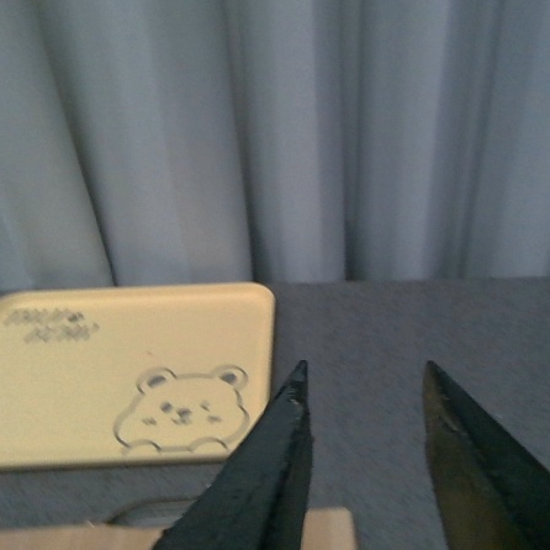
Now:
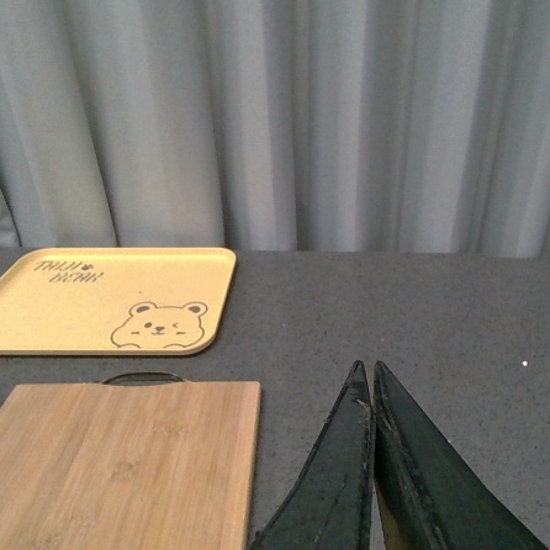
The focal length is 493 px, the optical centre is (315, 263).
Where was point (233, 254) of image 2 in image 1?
[270, 292]
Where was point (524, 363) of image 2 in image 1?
out of view
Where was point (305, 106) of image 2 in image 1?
[357, 94]
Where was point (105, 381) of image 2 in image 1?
[111, 518]
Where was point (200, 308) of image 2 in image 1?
[236, 377]
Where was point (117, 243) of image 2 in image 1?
[114, 281]
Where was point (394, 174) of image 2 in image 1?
[470, 179]
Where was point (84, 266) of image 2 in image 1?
[71, 317]
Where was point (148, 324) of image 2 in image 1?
[167, 407]
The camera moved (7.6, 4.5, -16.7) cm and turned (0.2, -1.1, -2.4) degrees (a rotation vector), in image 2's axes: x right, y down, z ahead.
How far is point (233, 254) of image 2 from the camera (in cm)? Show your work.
Same point in image 1: (270, 292)
Lens distortion: small
Without the rotation = (270, 292) rotated by (-0.2, 1.1, 2.4) degrees = (278, 292)
Shift in x = 278 - 233 = 45 px
Pixels from centre = 278 - 315 = -37 px
Depth = (focal length * move right - pixels from centre * move ahead) / shift = (493 * 7.6 - (-37) * (-16.7)) / 45 = (3746.8 - 617.9) / 45 = 3128.9 / 45 = 69.5 cm
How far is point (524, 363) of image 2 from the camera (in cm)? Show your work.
Same point in image 1: out of view, so can't triangulate
Depth by eye ≈ 52.2 cm
